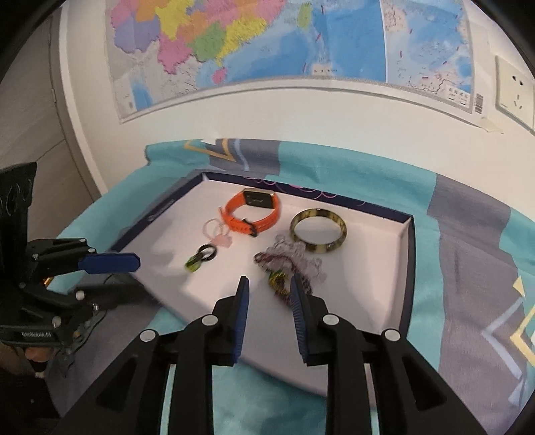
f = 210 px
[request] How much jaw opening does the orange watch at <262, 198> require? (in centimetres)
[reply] 6.8
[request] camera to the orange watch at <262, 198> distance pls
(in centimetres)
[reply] 25.0
